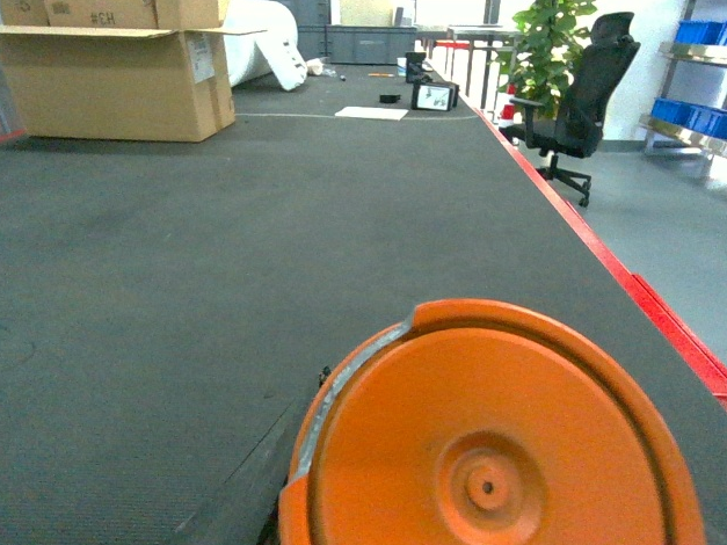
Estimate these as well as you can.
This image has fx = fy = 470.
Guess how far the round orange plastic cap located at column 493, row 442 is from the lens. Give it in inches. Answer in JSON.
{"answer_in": 2.7}
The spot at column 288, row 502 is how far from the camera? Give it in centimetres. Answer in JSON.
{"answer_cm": 6.5}
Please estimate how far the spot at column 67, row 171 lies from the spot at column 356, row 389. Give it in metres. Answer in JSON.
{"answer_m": 1.116}
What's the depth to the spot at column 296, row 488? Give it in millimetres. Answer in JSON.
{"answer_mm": 67}
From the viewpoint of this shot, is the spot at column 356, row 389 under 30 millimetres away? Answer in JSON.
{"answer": false}
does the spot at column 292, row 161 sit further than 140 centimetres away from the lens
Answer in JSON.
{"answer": false}
